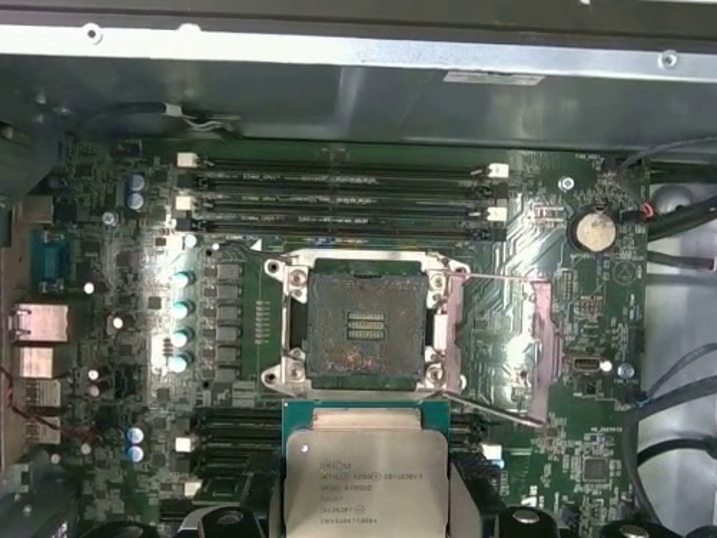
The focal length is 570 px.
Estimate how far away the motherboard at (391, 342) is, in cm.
27.7
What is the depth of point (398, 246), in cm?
28.7
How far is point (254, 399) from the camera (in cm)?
28.8
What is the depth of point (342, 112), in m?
0.233
